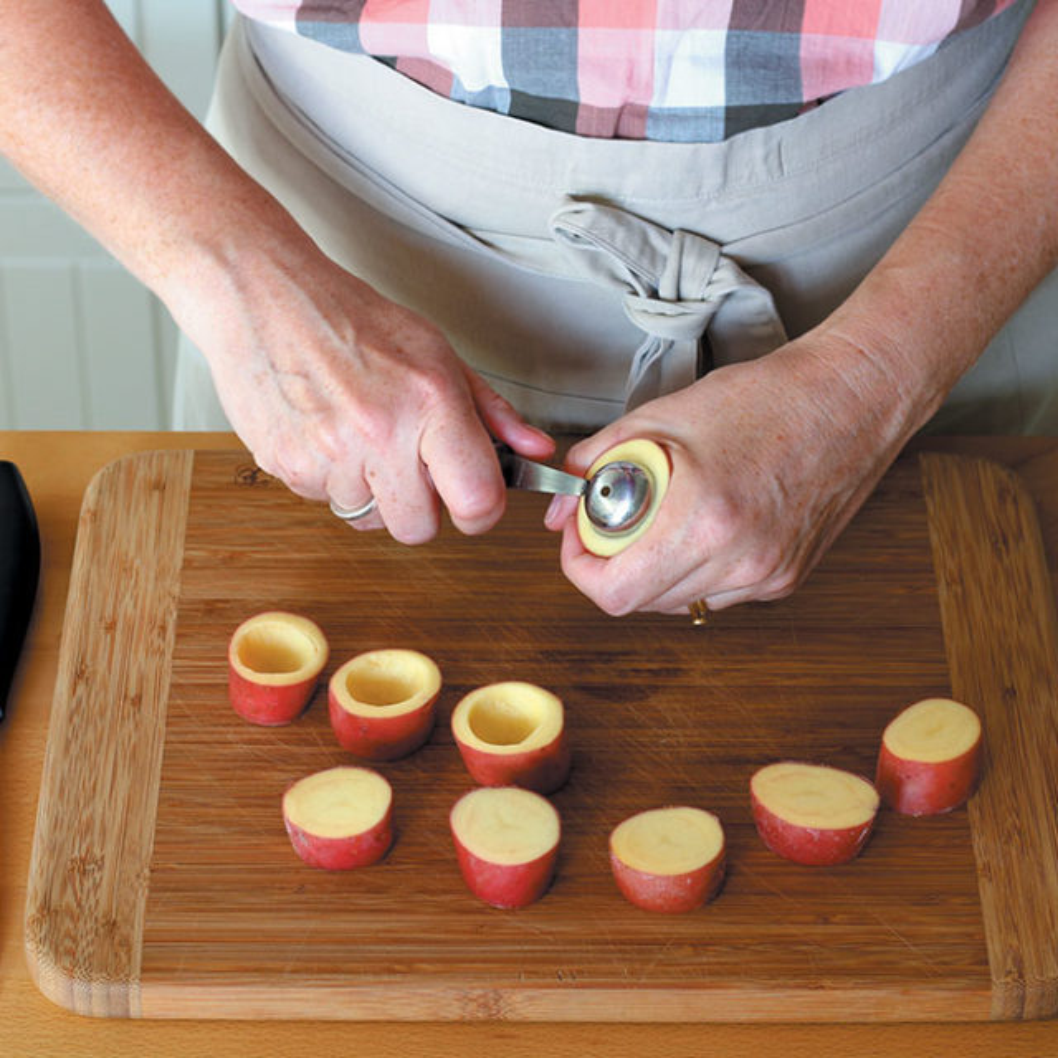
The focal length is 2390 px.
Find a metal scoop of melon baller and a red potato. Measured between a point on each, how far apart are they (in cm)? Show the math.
Metal scoop of melon baller: at (597, 491), depth ≈ 94.9 cm
Red potato: at (812, 812), depth ≈ 91.4 cm
Gap across the image ≈ 14.7 cm
Depth gap = 94.9 - 91.4 = 3.5 cm
Straight-line distance = √(gap across the image² + depth gap²) = √(14.7² + 3.5²) = 15.1 cm
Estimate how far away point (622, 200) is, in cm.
100.0
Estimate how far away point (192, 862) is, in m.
0.916
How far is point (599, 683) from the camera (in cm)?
98.1
